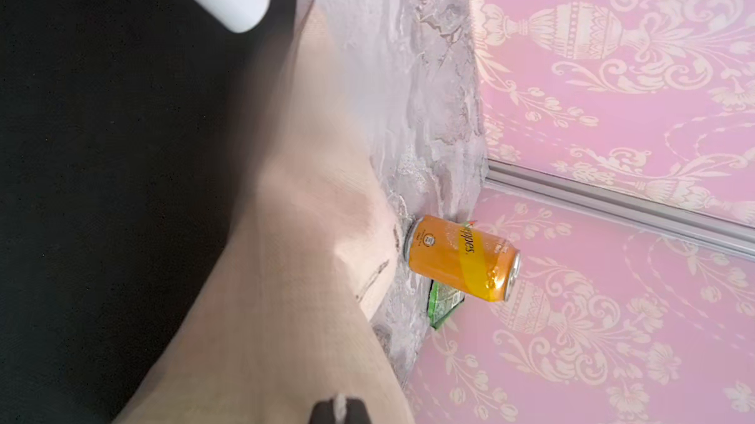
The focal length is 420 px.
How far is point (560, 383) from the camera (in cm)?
63.8
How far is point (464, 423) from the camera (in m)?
0.65
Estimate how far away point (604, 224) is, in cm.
72.2
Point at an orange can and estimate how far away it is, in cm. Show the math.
Position in the image: (464, 257)
Opposite edges: (451, 285), (472, 227)
Size in the image = sqrt((472 - 451)^2 + (285 - 227)^2) = 62 px
Physical size: about 6.4 cm
Depth = focal length * physical size / size in the image = 420 * 6.4 / 62 = 43.4 cm
